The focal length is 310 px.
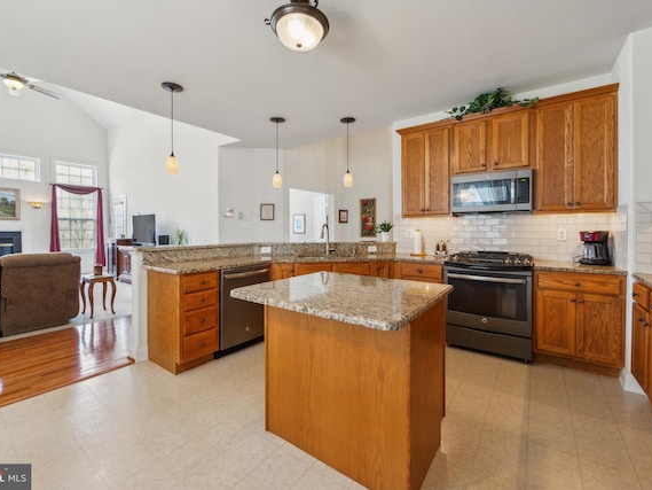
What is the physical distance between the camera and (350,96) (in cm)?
322

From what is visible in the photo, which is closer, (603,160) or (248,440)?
(248,440)

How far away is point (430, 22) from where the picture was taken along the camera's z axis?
6.85ft

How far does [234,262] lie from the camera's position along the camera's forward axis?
3.34m

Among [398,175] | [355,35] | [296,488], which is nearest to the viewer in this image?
[296,488]

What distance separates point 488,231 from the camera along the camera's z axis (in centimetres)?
355

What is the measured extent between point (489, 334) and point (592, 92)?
231cm

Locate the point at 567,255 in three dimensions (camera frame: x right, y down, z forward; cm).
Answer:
(241, 10, 316)

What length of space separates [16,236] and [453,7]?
968cm

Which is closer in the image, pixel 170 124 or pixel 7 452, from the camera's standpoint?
pixel 7 452

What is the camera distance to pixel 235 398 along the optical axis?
7.49 feet

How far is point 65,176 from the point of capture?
8086mm

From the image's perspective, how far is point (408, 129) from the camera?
373cm

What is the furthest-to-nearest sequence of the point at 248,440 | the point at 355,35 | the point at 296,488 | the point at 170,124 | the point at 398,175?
the point at 170,124 > the point at 398,175 > the point at 355,35 > the point at 248,440 > the point at 296,488

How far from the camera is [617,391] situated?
7.89 feet

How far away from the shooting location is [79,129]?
8.25m

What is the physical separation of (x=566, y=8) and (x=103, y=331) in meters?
5.23

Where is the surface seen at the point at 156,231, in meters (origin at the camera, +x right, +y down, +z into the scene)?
(-4.04, -0.33, 7.29)

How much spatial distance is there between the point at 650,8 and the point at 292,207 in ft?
27.5

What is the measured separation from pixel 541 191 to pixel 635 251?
900 millimetres

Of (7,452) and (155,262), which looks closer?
(7,452)

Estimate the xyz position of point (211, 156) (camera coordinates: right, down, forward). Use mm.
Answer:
(-2182, -1675, 5842)

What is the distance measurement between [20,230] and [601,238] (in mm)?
10633
